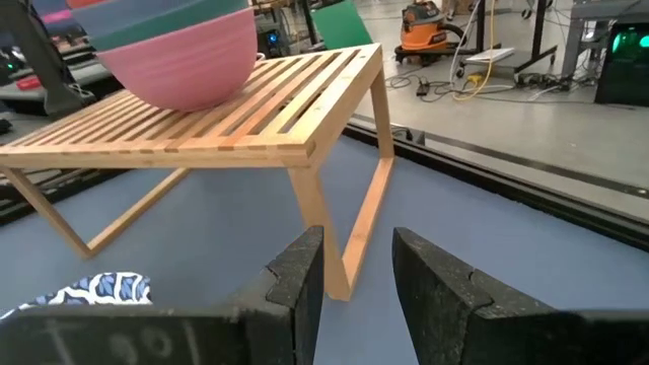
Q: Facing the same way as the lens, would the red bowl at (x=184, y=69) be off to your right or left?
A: left
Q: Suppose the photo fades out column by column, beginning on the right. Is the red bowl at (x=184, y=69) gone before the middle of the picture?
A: no
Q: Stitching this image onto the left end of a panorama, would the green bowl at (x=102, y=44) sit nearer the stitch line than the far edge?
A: no
